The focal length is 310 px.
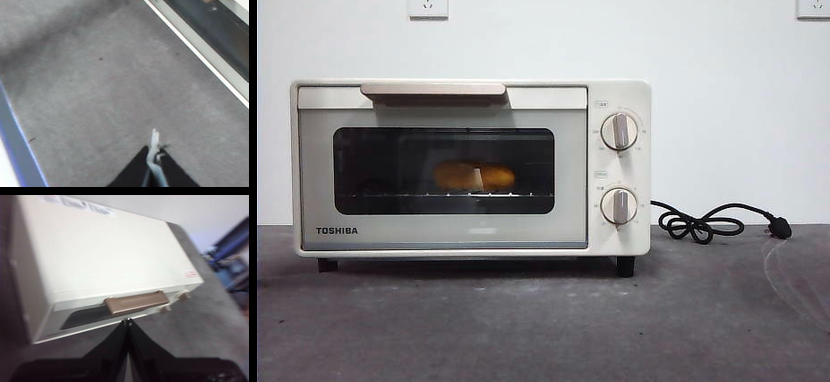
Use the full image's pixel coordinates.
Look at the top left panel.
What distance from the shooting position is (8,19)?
1.898 feet

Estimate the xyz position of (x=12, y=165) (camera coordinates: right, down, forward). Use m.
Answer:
(-0.152, 0.099, 0.437)

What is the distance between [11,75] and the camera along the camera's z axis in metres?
0.51

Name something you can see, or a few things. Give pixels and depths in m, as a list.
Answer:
- bare table [66, 67]: 0.501 m

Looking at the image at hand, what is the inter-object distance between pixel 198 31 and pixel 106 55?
16.3cm

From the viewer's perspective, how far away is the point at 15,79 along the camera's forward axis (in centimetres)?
50.8

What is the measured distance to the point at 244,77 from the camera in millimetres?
347

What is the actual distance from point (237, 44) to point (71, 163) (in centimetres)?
26.2

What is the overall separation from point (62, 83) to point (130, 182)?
40.5cm

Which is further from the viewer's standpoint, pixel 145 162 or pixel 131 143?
pixel 131 143

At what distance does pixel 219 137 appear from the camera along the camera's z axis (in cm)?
39.7

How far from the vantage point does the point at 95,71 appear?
1.598ft

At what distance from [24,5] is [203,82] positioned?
0.36 metres

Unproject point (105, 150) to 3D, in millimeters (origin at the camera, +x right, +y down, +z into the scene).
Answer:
(-25, 78, 419)

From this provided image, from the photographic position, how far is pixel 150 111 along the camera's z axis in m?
0.43

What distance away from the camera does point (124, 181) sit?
0.10 meters

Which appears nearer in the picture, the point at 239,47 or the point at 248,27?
the point at 248,27

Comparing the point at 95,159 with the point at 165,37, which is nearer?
the point at 95,159
